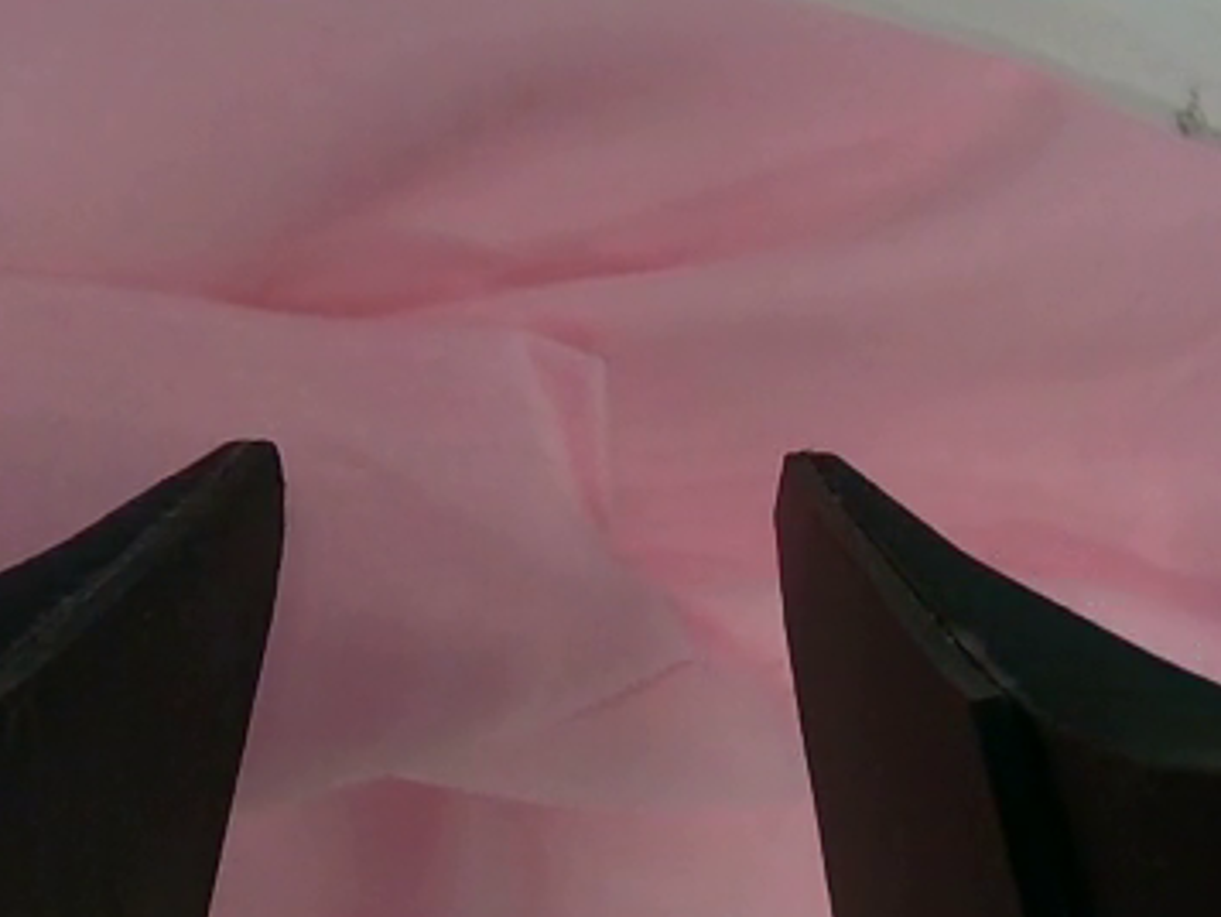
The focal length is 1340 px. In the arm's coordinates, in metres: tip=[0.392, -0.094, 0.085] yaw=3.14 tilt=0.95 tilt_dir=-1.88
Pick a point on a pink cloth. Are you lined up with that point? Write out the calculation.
Pink cloth: at (1, 152)
Where the gripper would land, going straight down: (427, 449)
Offset right in the image ≈ -0.055 m
Offset up in the image ≈ 0.039 m
Image right, in the arm's axes = (cos(yaw), sin(yaw)) = (cos(3.14), sin(3.14)) = (-1.000, 0.002)
Image up, in the arm's axes = (-sin(yaw), cos(yaw)) = (-0.002, -1.000)
Move = offset right × image right + offset up × image up = -0.055 × (-1.000, 0.002) + 0.039 × (-0.002, -1.000) = (0.055, -0.039) m
Goal = tip + move = (0.392, -0.094) + (0.055, -0.039) = (0.447, -0.133) m
Length of the move = √(0.055² + (-0.039)²) = 0.067 m
Lined up (within 0.02 m)? 0.067 ≥ 0.02, so no
